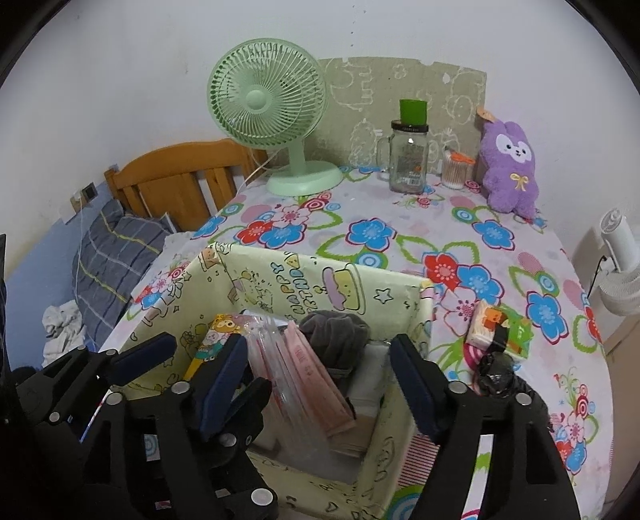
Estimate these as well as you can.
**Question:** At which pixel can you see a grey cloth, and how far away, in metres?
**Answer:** (336, 336), 0.178 m

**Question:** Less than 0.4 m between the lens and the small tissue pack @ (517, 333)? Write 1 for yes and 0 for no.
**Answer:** 1

